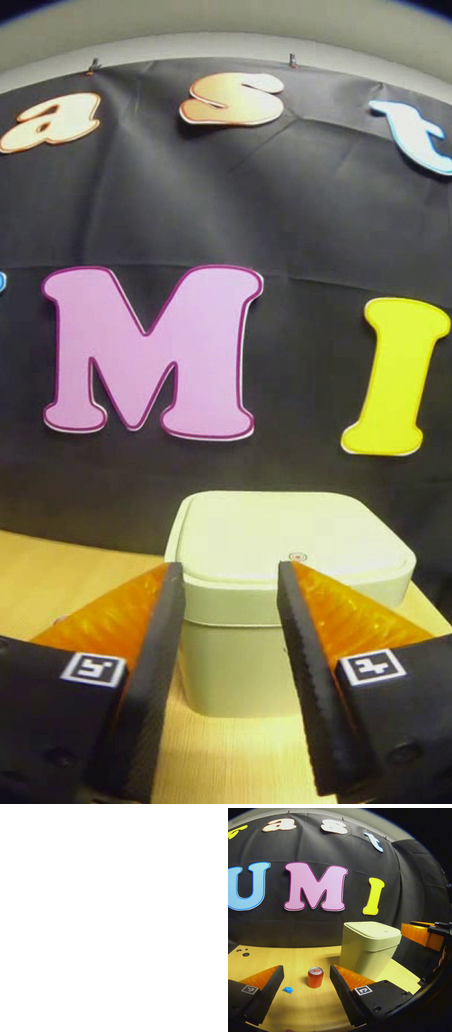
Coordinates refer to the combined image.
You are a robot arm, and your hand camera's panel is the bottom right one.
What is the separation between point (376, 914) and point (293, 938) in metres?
0.638

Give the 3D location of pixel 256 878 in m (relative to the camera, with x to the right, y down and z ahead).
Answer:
(-0.420, -0.269, 0.350)

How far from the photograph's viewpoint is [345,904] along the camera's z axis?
0.623 meters

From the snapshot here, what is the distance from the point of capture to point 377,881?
683mm

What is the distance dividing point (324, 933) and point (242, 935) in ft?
1.869

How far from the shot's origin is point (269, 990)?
0.199 feet

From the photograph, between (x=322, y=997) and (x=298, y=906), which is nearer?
(x=322, y=997)

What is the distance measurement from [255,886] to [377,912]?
84.6cm

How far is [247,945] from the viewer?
1.492 feet

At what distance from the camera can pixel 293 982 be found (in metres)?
0.333

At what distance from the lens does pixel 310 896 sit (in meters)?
0.517

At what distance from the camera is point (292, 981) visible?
337 mm

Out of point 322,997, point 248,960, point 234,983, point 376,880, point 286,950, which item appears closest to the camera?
point 234,983

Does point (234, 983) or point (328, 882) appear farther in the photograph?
point (328, 882)

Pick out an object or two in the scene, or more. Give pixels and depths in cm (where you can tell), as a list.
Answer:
- bin (368, 948): 27.4 cm
- worktop (293, 1007)

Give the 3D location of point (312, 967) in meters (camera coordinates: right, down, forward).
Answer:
(-0.092, 0.211, 0.335)

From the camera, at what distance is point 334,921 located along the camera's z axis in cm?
64.6

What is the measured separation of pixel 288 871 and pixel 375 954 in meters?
0.582
